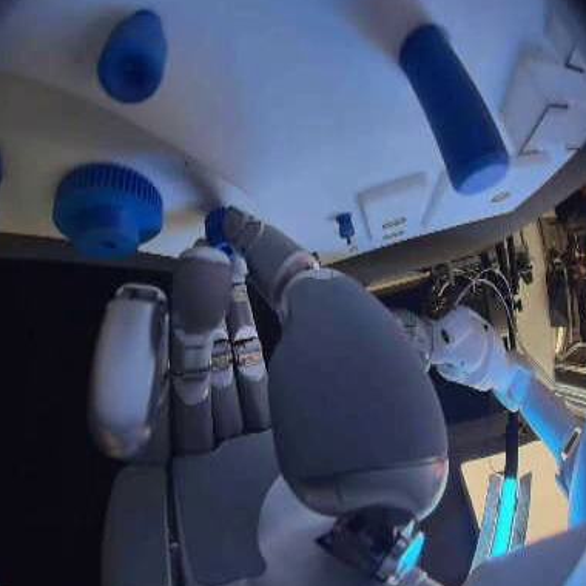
Input: What depth would a depth sensor at the camera report for the toothed blue gear near column 110, row 207?
Output: 7.0 cm from the camera.
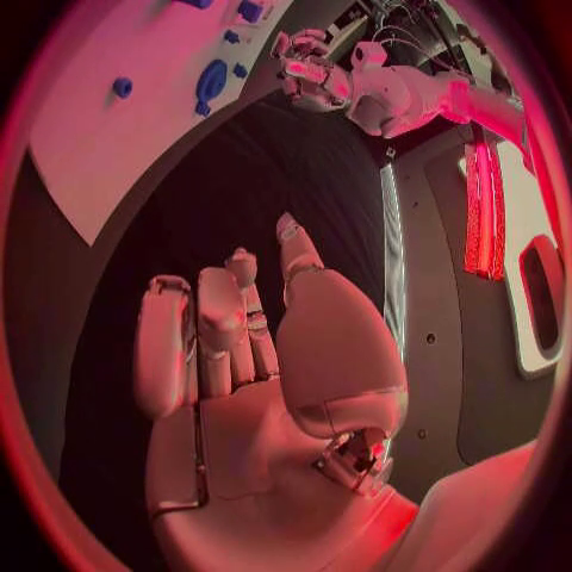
Input: What depth would a depth sensor at the camera report for the surface at column 227, row 234?
Output: 61.8 cm from the camera.
